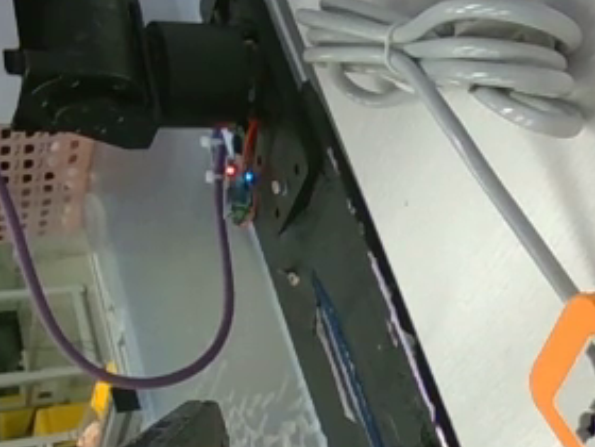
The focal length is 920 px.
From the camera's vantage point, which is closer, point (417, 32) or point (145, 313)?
point (417, 32)

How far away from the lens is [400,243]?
0.441m

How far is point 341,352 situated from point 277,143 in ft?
0.428

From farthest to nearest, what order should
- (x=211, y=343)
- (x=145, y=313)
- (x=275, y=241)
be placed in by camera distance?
(x=145, y=313)
(x=211, y=343)
(x=275, y=241)

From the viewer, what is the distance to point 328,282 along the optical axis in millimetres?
511

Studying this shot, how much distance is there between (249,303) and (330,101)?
179 millimetres

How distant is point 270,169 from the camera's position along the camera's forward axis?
1.840 feet

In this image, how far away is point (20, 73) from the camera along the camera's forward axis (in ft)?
1.595

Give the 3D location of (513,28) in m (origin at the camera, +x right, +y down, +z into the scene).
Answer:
(0.073, -0.065, 0.311)

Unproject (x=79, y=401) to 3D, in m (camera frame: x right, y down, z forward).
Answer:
(-1.134, 0.945, 4.967)

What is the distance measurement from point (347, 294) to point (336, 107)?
0.099 m

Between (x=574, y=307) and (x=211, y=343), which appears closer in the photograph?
(x=574, y=307)

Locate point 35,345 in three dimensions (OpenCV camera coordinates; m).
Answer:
(-1.442, 0.692, 5.301)

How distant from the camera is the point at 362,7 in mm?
390

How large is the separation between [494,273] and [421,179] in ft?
0.221

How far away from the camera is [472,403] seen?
0.389 metres

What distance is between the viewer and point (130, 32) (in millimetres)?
526

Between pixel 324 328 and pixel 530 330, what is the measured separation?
0.181 m

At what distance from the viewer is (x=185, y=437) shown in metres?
0.125

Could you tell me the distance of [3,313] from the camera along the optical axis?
5339 mm

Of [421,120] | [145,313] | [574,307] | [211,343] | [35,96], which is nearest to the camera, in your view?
[574,307]

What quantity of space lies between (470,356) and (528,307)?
1.87 inches

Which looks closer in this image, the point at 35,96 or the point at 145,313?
the point at 35,96
